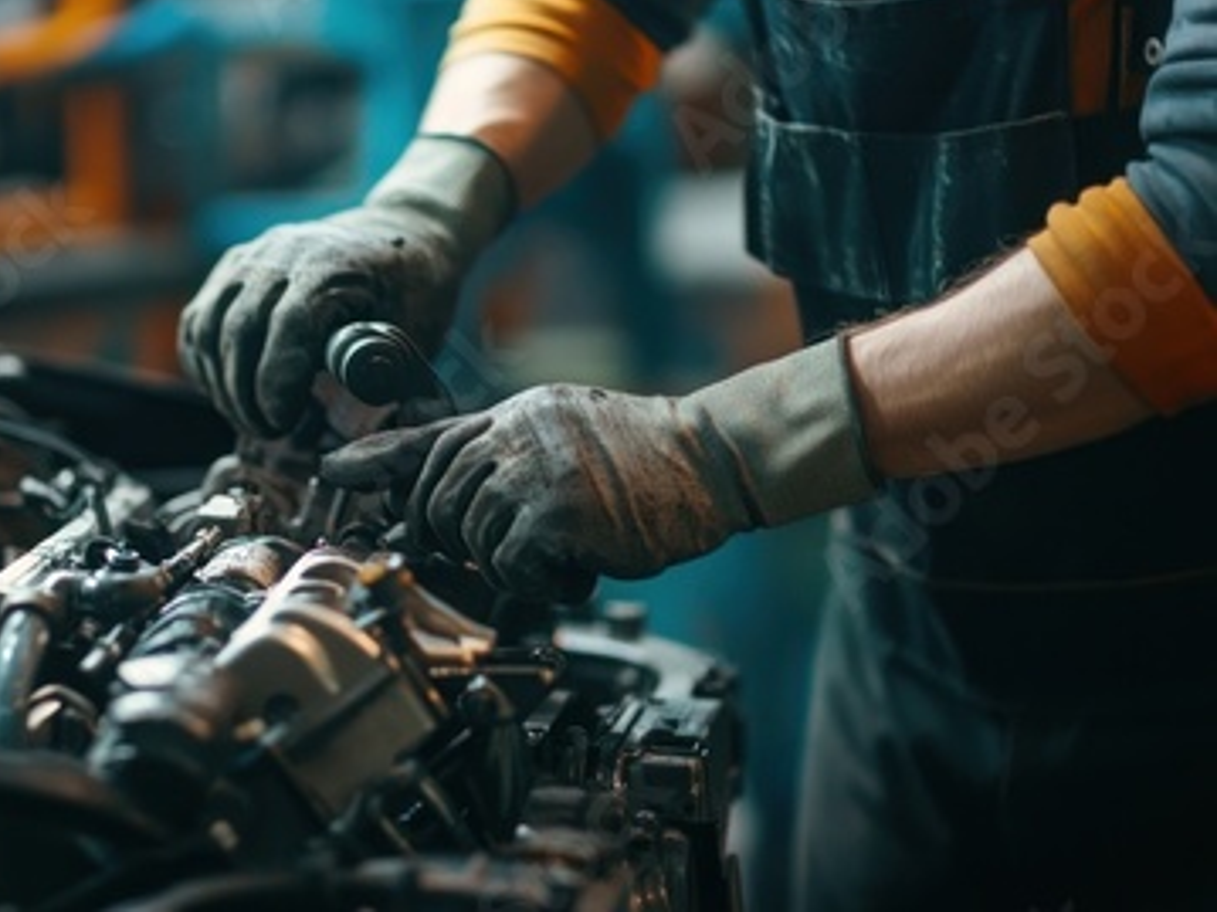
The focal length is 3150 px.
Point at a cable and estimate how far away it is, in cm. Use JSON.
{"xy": [1, 428], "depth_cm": 157.3}
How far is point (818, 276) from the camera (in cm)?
158.0
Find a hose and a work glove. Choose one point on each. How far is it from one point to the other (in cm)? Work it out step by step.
Hose: pixel (15, 676), depth ≈ 124.9 cm
Work glove: pixel (618, 476), depth ≈ 132.7 cm
Offset across the image ≈ 25.8 cm
Depth offset = 132.7 - 124.9 = 7.8 cm
Straight-line distance = √(offset across the image² + depth offset²) = √(25.8² + 7.8²) = 27.0 cm
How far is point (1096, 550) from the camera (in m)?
1.514
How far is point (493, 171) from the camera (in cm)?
165.7
